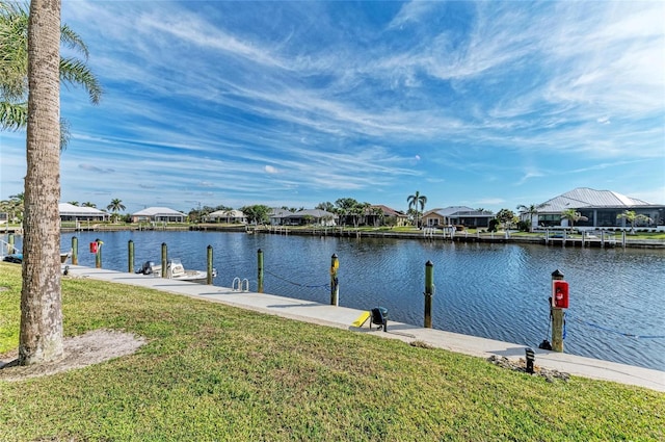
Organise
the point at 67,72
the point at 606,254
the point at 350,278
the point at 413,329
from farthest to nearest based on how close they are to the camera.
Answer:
the point at 606,254 > the point at 350,278 > the point at 67,72 > the point at 413,329

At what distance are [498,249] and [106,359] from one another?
42290mm

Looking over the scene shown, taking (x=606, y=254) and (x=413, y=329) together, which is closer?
(x=413, y=329)

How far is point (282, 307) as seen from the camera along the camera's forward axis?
1038 cm

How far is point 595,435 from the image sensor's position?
3623 mm

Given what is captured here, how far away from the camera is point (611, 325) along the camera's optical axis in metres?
12.1

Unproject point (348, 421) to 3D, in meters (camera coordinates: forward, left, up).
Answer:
(3.61, -0.18, -2.25)

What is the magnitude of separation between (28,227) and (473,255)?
35472 mm

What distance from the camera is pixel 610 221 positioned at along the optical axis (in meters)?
56.9

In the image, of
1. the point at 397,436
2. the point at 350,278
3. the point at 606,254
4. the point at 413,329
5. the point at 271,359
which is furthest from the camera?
the point at 606,254

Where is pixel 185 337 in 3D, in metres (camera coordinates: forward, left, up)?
(6.04, 2.77, -2.19)

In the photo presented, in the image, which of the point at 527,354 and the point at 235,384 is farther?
the point at 527,354

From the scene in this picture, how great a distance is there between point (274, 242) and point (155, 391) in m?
46.9

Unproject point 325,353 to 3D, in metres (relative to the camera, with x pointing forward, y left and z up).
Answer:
(5.54, 0.12, -2.28)

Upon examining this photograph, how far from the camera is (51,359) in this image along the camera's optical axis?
4902mm

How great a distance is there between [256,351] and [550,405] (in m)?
4.32

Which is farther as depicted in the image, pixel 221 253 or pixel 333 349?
pixel 221 253

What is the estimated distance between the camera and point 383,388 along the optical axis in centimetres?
433

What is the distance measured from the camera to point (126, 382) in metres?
4.23

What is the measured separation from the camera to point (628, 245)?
128 feet

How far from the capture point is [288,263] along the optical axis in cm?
2819

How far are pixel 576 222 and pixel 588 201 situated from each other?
5.97 metres

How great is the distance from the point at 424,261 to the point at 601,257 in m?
18.1
